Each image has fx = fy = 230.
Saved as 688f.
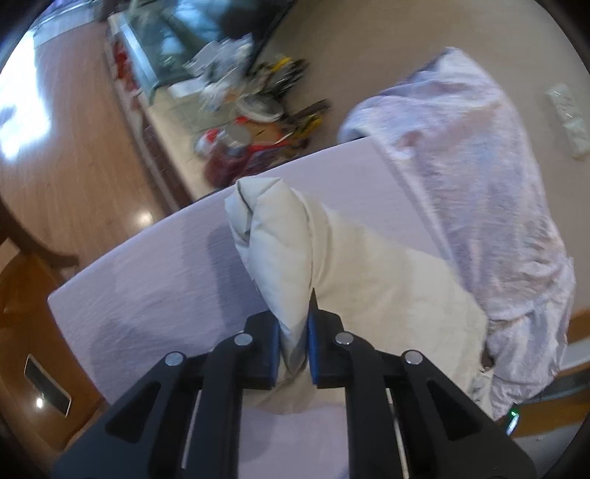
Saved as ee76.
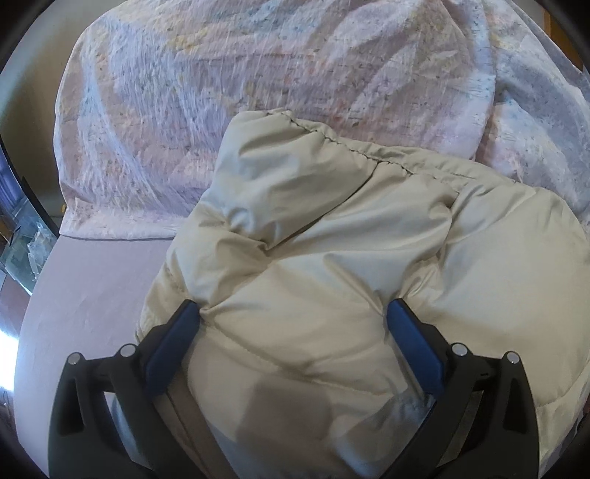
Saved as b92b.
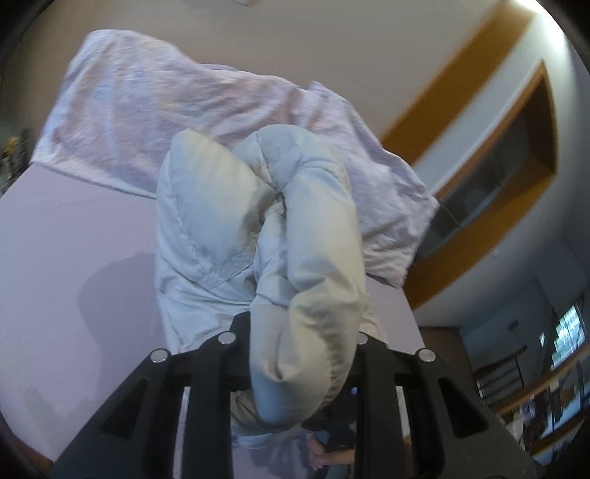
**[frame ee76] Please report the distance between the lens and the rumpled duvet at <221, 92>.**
5.4 inches.

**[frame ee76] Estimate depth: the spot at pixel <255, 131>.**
4.7 inches.

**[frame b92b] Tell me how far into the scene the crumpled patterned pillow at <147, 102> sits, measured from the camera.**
11.0 inches.

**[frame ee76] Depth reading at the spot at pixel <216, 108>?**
5.7 inches.

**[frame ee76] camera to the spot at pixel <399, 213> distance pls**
4.6 inches.

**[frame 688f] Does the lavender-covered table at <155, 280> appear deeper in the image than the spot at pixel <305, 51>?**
Nope.

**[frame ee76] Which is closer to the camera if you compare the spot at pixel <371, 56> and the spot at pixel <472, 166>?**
The spot at pixel <371, 56>.

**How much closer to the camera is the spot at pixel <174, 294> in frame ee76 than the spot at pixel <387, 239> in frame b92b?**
18.0 inches.

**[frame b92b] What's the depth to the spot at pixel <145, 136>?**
12.2 inches.

